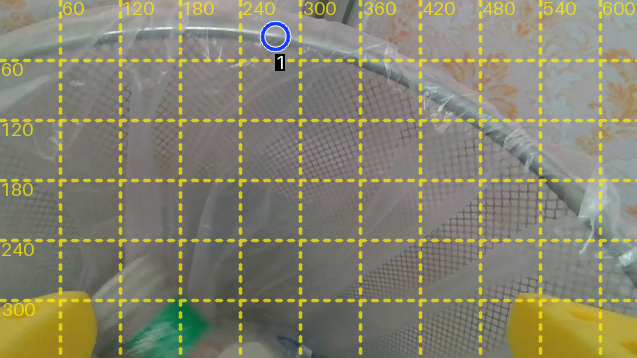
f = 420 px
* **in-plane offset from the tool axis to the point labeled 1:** 1.0 cm to the left, then 4.2 cm up
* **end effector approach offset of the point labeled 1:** 10.1 cm
